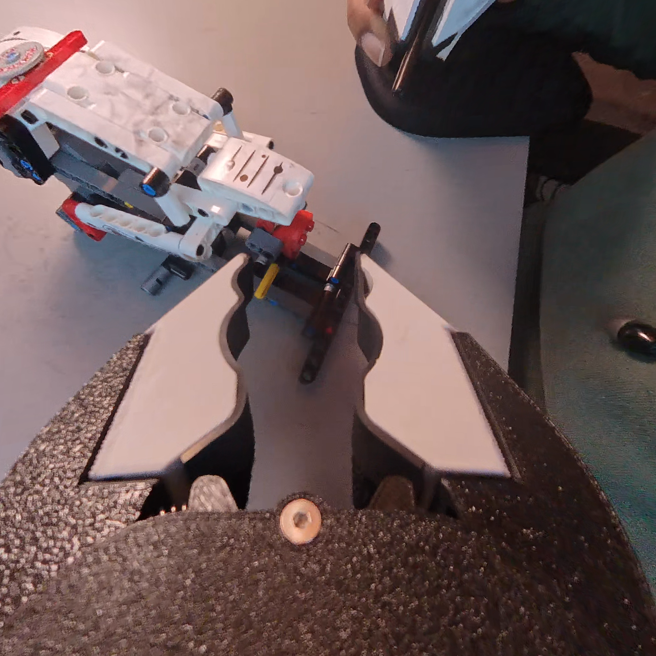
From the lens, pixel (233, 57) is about 253 mm away.
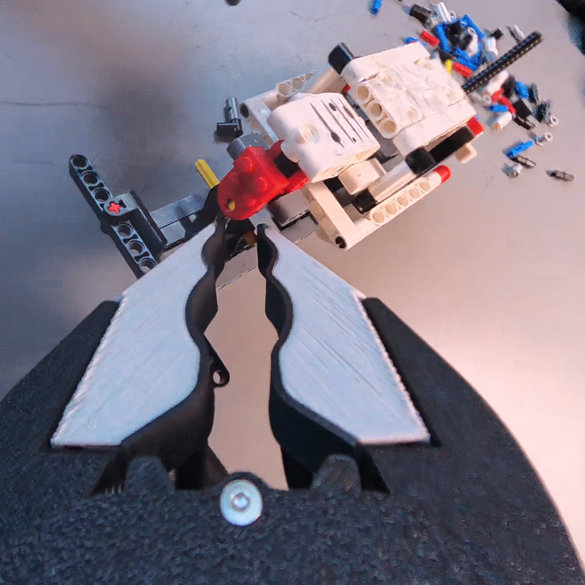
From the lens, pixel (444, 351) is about 247 mm away.
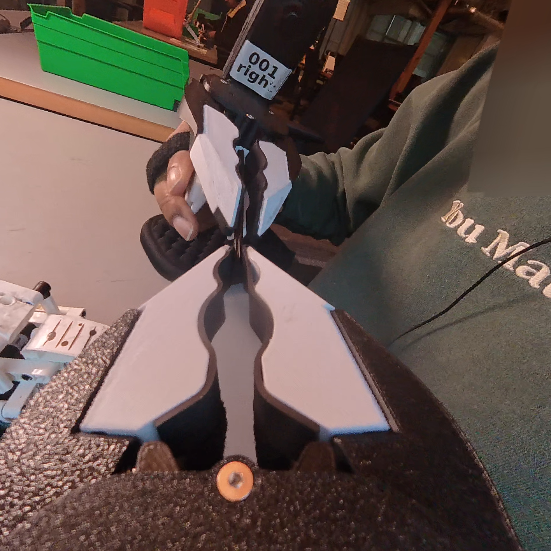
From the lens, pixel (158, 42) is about 762 mm away.
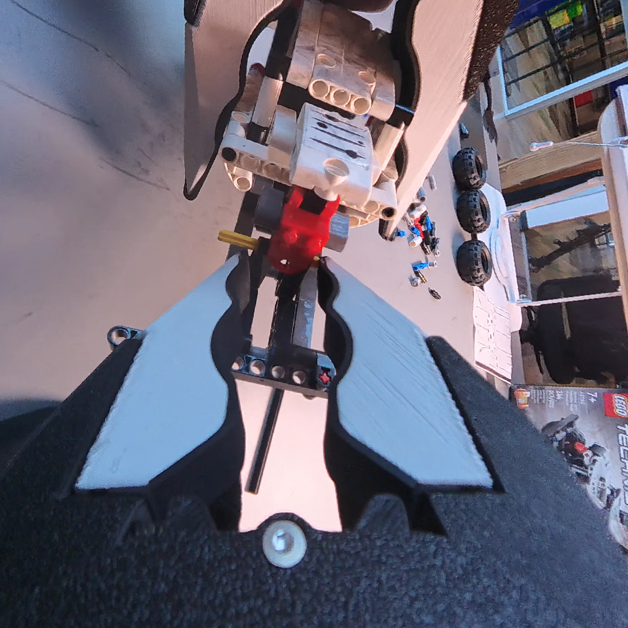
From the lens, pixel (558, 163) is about 2333 mm away.
